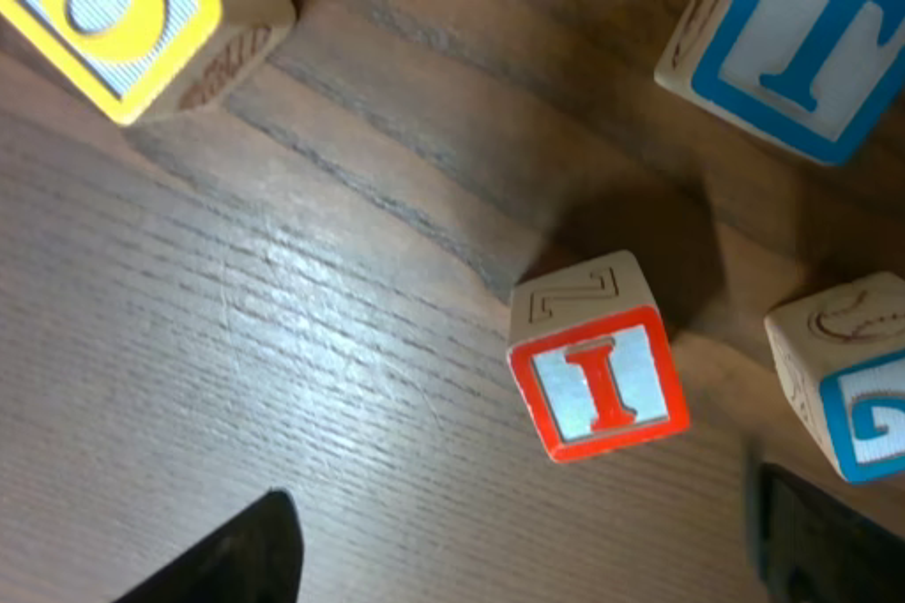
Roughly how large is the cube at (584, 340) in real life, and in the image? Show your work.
True size ≈ 4.0 cm
Endpoints: (564, 270), (617, 448)
Size in the image = √((617 - 564)² + (448 - 270)²) = 186 px
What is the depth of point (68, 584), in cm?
19.3
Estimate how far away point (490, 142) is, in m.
0.123
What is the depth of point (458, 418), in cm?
15.5
